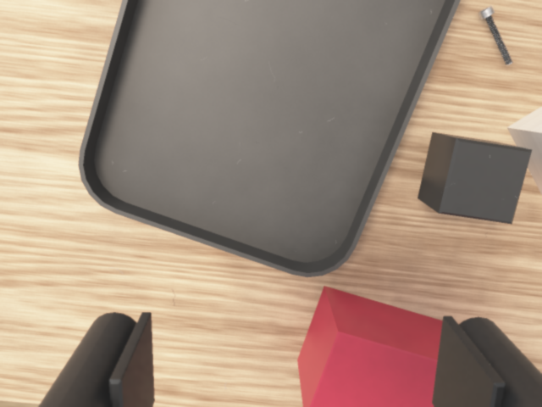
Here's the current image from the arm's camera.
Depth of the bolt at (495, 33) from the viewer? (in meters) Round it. 0.26 meters, roughly.
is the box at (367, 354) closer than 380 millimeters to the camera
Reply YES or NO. YES
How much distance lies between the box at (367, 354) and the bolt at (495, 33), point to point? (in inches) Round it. I get 7 inches.
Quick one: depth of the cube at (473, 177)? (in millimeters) I'd say 243 millimeters.
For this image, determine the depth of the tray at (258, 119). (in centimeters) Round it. Maybe 27 centimeters.
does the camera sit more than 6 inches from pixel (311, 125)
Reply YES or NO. YES
